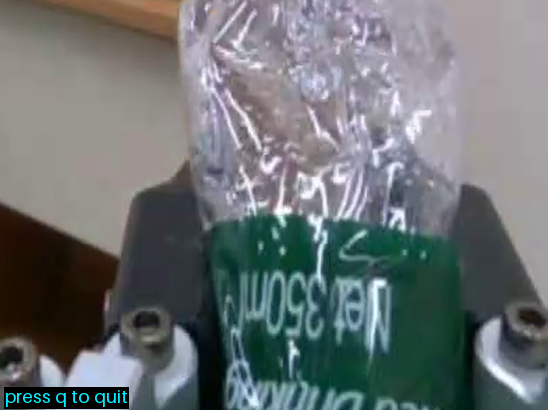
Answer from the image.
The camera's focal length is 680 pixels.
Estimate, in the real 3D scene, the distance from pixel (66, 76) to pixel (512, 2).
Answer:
47.2 cm.
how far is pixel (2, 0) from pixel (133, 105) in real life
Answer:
14.7 cm.
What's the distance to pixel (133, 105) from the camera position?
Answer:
54.2 cm.
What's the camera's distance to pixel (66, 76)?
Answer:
56.3 cm.
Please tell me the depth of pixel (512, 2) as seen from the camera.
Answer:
73.9 cm.
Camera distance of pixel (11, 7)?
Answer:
57.3 cm.
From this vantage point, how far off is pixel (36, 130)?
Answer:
58.6 cm.
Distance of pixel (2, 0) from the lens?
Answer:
57.5 cm.
